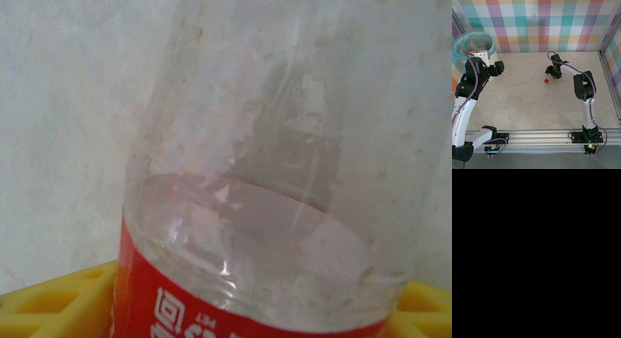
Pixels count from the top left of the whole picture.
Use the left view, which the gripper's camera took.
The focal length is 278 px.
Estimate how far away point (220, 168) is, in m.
0.100
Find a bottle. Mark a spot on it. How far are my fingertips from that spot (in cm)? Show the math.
Where the fingertips would meet: pixel (226, 274), depth ≈ 9.3 cm
Bottle: pixel (282, 177), depth ≈ 9.5 cm
Forward = object depth - fingertip depth = 9.5 - 9.3 = 0.2 cm
Right of the fingertips ≈ 1.9 cm
Down from the fingertips ≈ -3.3 cm
Straight-line distance = √(forward² + right² + down²) = √(0.2² + 1.9² + (-3.3)²) = 3.8 cm
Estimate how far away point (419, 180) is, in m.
0.081
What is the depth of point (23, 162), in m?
0.139
